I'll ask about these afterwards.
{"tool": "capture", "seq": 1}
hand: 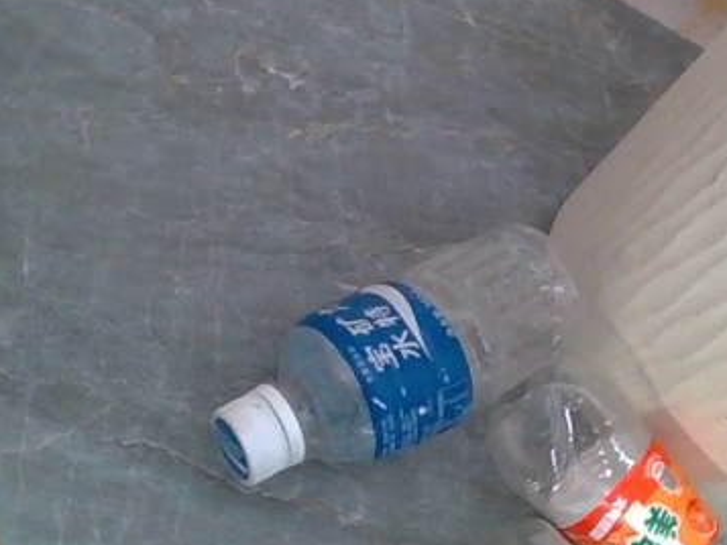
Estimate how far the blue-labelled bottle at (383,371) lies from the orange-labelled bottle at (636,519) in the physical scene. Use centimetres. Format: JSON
{"answer_cm": 11.5}

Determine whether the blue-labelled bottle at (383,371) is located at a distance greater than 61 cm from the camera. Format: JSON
{"answer": false}

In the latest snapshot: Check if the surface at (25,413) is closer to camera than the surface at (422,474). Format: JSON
{"answer": true}

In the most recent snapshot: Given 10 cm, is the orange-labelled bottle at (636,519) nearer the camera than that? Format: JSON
{"answer": false}

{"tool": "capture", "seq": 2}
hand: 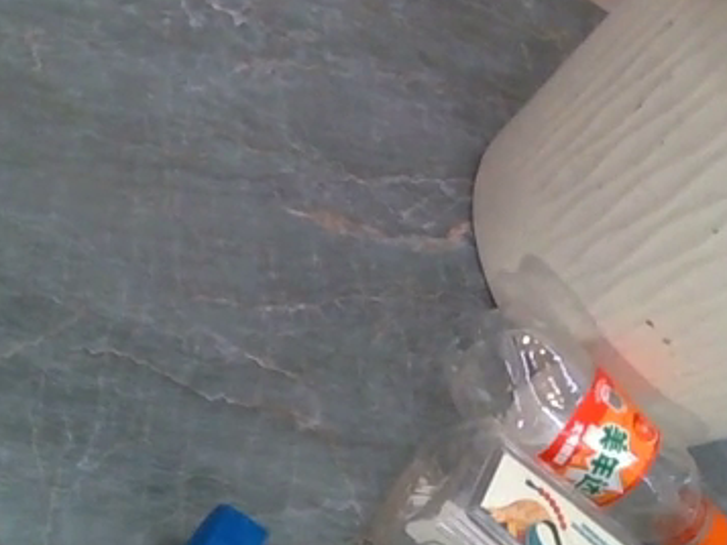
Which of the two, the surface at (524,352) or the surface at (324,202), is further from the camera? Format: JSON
{"answer": "surface at (324,202)"}

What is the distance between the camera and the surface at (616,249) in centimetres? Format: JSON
{"answer_cm": 34.2}

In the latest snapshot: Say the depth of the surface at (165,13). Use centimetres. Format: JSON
{"answer_cm": 39.8}

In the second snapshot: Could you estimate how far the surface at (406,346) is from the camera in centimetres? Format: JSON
{"answer_cm": 38.3}

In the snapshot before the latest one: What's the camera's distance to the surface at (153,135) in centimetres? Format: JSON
{"answer_cm": 36.6}

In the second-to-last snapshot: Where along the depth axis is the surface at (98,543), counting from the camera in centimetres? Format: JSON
{"answer_cm": 28.6}

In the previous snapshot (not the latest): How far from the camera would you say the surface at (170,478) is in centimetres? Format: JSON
{"answer_cm": 30.4}

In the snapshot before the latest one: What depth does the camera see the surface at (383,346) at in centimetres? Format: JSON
{"answer_cm": 29.1}

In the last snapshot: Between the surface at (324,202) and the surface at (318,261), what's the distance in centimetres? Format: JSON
{"answer_cm": 3.4}

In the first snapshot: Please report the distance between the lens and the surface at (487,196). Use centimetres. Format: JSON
{"answer_cm": 42.5}

